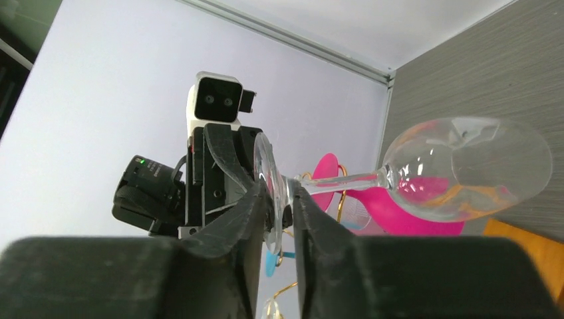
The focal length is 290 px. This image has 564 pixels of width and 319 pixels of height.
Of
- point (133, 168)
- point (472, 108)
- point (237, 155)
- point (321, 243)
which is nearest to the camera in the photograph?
point (321, 243)

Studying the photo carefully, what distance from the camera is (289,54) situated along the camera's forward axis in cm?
88.3

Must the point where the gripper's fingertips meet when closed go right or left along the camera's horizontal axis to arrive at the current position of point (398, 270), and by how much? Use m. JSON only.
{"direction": "right", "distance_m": 0.016}

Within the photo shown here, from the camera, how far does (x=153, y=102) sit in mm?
744

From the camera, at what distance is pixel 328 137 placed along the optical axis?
904mm

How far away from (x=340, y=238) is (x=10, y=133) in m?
0.845

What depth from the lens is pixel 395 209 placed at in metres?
0.323

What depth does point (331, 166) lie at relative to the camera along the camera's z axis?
12.56 inches

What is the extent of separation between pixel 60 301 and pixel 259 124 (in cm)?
81.7

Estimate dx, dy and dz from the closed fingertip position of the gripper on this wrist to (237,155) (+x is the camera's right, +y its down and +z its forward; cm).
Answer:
(-3.6, -2.1, 9.0)

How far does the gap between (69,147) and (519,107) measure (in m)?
0.937

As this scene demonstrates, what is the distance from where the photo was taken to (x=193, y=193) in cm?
23.9

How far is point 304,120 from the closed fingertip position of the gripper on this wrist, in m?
0.749

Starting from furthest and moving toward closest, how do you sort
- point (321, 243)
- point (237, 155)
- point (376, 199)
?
1. point (376, 199)
2. point (237, 155)
3. point (321, 243)

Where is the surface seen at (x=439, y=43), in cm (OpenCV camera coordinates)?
(40.9, -30.8, 75.0)

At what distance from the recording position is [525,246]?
40.5 cm

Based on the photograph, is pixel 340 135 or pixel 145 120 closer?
pixel 145 120

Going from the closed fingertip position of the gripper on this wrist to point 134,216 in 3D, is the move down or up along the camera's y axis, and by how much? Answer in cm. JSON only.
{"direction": "down", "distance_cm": 4.2}

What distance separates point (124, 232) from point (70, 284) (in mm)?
776

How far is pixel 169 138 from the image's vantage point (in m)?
0.749

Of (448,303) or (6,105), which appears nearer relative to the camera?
(448,303)

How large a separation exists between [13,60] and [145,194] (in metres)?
2.349

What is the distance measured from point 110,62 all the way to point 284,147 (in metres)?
0.507

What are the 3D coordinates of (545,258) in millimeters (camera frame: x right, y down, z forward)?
(349, 132, 381)

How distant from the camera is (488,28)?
1.973ft

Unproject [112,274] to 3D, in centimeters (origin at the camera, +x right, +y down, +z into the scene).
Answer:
(-1.9, 1.3, 3.2)

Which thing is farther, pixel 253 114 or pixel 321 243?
pixel 253 114
